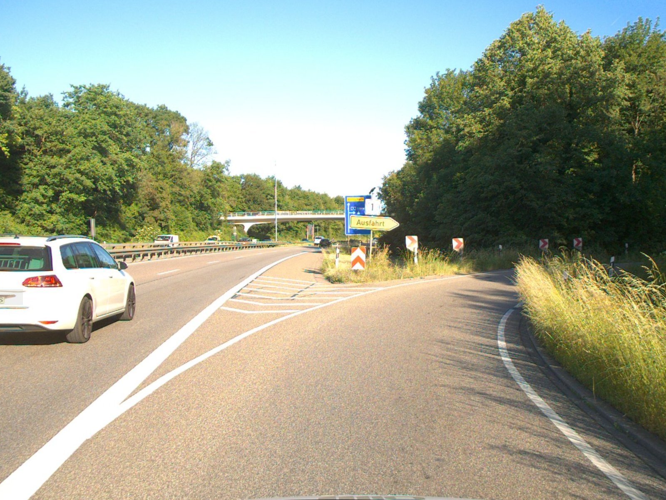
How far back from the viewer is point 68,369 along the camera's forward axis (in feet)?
25.6

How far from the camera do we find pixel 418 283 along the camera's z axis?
24757 millimetres

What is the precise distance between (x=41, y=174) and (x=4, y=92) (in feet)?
48.3

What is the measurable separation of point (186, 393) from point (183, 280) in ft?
55.3

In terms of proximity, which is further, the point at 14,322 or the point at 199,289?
the point at 199,289

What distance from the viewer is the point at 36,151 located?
2845 inches

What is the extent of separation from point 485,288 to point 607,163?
955 inches

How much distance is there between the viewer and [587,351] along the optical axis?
7.39 m

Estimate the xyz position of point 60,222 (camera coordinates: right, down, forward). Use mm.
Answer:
(-29395, -2807, 72790)

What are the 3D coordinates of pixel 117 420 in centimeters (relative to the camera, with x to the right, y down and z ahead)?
(-182, 137, 571)

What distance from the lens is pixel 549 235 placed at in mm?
45310

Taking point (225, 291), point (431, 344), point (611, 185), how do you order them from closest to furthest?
point (431, 344)
point (225, 291)
point (611, 185)

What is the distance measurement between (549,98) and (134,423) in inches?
1795

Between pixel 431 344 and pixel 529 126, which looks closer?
pixel 431 344

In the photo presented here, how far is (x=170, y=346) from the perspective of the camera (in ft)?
31.0

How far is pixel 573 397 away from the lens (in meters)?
7.26

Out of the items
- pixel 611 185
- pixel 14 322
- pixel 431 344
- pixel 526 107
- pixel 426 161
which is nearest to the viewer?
pixel 14 322

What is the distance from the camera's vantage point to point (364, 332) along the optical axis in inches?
465

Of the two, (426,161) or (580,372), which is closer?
(580,372)

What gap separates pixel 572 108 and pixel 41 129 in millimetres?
53430

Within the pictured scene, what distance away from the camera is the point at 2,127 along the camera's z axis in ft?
197

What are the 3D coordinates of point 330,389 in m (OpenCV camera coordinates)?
(-0.02, 1.42, 7.16)

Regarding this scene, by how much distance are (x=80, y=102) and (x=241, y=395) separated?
7678 cm
